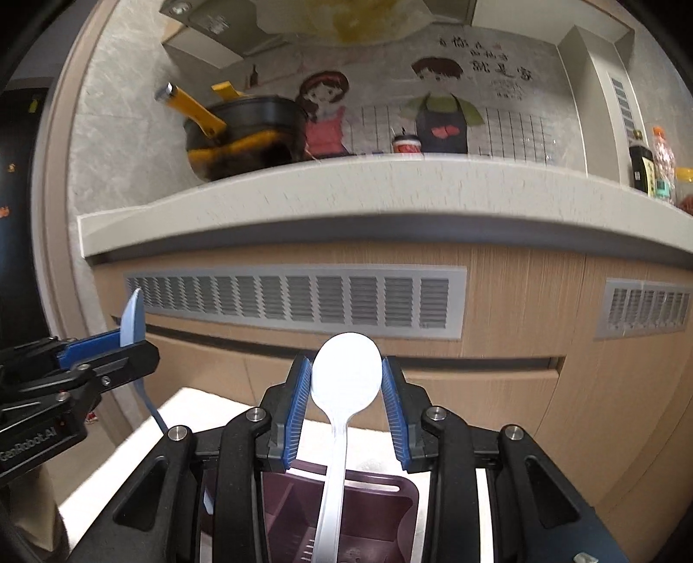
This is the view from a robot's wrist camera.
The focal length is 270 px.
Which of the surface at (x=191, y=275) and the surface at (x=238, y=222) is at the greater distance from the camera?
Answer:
surface at (x=191, y=275)
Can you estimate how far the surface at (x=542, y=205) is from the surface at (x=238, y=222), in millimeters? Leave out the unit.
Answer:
317
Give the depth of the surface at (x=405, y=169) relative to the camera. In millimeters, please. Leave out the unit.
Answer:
216
